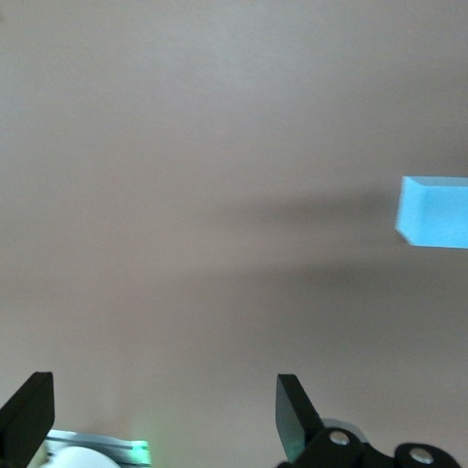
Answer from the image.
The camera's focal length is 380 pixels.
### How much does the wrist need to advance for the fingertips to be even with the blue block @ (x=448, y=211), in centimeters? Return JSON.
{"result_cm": 20.3}

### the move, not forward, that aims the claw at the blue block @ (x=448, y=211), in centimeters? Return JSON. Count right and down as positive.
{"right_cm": 25.8, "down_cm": -7.1}

